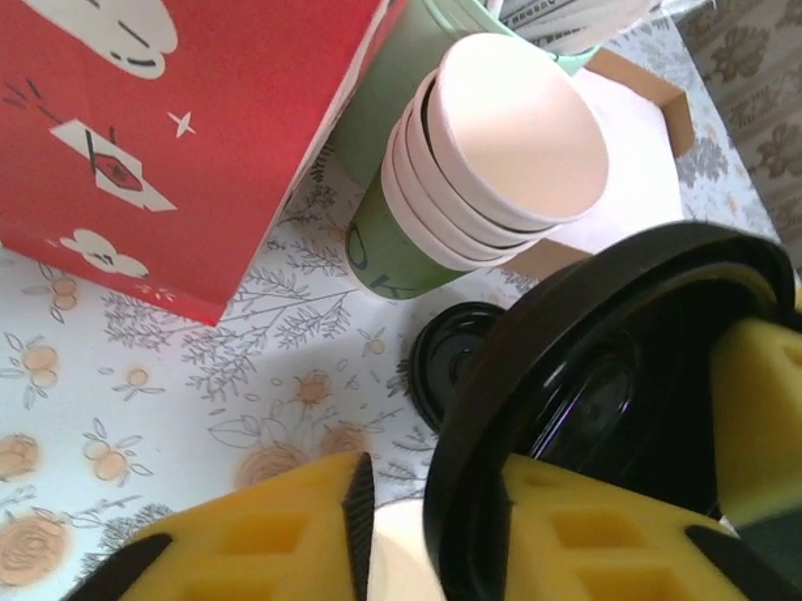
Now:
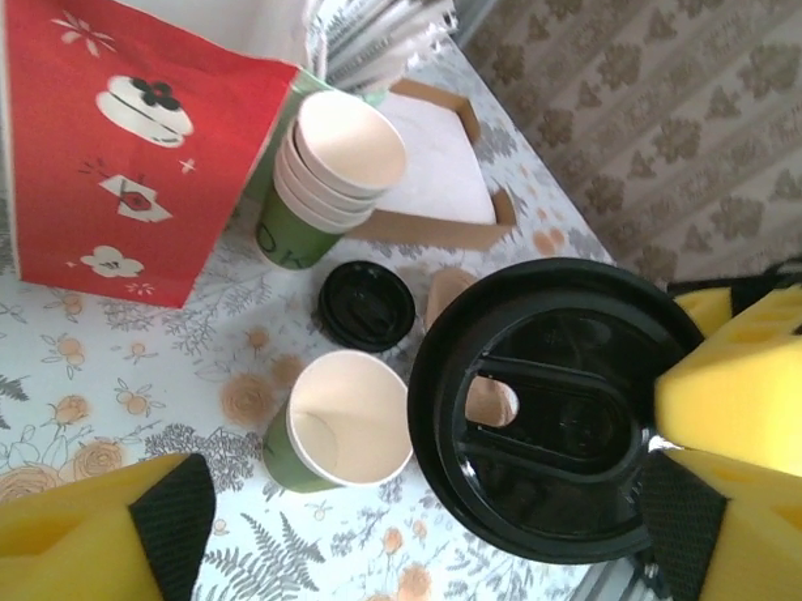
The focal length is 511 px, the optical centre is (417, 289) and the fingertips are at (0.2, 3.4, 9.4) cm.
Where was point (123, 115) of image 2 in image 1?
out of view
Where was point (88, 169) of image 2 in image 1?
[19, 99]
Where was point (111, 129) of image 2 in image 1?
[28, 21]
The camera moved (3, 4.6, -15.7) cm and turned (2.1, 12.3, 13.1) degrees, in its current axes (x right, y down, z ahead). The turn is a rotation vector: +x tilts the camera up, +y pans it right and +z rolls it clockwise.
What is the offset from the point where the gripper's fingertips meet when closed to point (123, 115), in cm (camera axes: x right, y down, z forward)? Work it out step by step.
Match in image 1: out of view, so can't triangulate
Depth by eye ≈ 24.2 cm
Right of the camera ≈ -14.1 cm
Down from the camera ≈ -8.3 cm
From the fingertips = (right, down, depth) − fingertips = (-14.1, -8.3, 24.2) − (0.2, 3.4, 9.4) = (-14.3, -11.7, 14.8) cm
Between the fingers? no
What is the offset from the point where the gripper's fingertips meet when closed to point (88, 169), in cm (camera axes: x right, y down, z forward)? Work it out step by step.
Match in image 1: (19, 99)
Lens distortion: small
Corrected for the turn = (19, 99) rotated by (-2.1, -12.3, -13.1) degrees = (-232, 208)
Shift in x = -232 − 88 = -320 px
Pixels from centre = -232 − 417 = -649 px
Depth = (focal length × move right − pixels from centre × move ahead) / shift = (511 × 3 − (-649) × (-15.7)) / (-320) = (1533 − 10189.3) / (-320) = -8656.3 / (-320) = 27.1 cm
Right of the camera ≈ -17.7 cm
Down from the camera ≈ -6.5 cm
From the fingertips = (right, down, depth) − fingertips = (-17.7, -6.5, 27.1) − (0.2, 3.4, 9.4) = (-17.9, -9.9, 17.7) cm
Between the fingers? no
